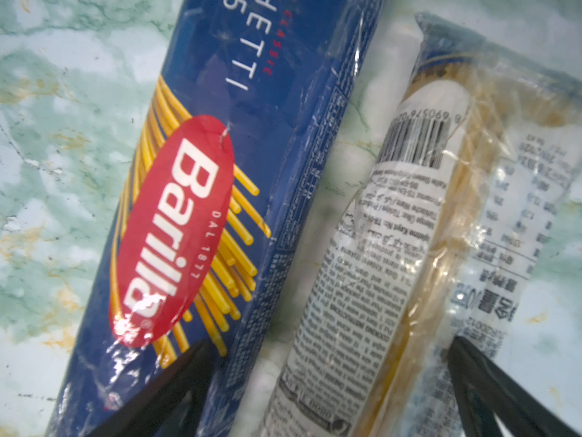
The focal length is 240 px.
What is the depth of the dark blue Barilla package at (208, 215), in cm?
9.1
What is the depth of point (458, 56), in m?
0.09
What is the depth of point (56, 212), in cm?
13.9
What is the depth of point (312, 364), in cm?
9.4
